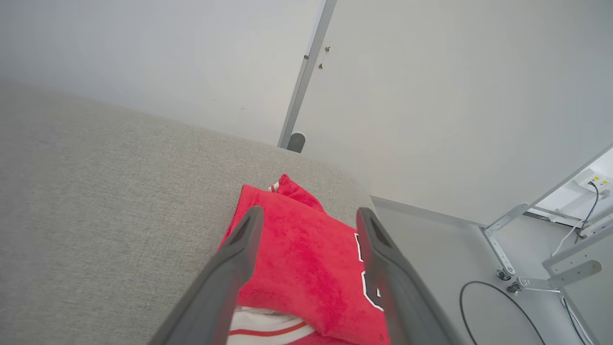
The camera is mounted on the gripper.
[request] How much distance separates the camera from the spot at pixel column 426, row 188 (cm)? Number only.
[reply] 83.5
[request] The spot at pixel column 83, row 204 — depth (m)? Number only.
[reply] 0.211
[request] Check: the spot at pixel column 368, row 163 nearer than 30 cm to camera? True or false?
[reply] False.
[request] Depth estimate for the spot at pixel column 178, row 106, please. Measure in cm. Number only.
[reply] 53.1
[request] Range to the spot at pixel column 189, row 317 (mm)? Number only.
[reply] 60
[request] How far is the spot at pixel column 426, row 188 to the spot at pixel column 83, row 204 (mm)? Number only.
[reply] 888
